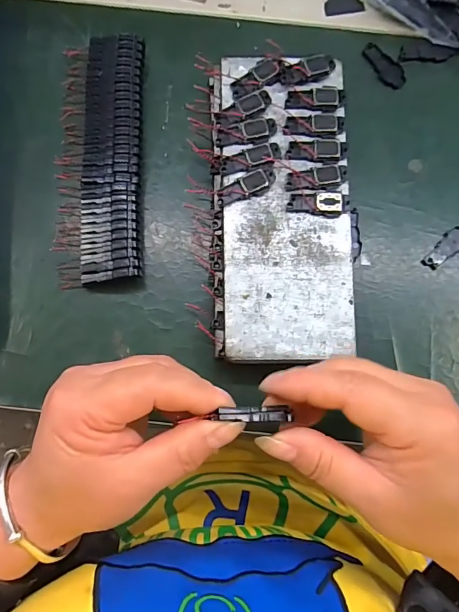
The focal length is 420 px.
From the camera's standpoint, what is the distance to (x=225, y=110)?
0.904 ft

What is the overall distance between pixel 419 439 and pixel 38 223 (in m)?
0.261

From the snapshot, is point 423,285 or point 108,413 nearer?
point 108,413

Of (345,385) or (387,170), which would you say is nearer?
(345,385)

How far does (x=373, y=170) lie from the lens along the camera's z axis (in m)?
0.305

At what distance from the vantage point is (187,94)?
308 millimetres

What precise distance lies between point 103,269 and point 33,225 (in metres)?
0.062

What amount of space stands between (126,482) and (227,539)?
0.360ft

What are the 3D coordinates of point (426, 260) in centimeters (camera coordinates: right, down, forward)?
(13.5, -3.1, 29.2)

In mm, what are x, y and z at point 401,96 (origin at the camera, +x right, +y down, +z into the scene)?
(124, -150, 313)

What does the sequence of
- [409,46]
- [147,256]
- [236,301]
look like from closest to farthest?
[236,301]
[147,256]
[409,46]

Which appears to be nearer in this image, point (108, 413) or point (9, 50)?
point (108, 413)

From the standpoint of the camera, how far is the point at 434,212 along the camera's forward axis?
298 millimetres

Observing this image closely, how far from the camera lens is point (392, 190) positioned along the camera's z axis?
30.3 cm

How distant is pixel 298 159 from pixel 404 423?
0.571 ft

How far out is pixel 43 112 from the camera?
1.001 feet

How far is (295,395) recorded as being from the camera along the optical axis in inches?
7.44

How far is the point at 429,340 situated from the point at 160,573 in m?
0.218

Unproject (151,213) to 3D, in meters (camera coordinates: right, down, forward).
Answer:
(-0.054, -0.064, 0.294)

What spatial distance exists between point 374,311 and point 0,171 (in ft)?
0.903

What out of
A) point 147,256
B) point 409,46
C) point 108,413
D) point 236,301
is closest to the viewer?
point 108,413

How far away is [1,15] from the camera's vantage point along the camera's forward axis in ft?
1.038

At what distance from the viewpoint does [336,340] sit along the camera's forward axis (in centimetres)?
25.5
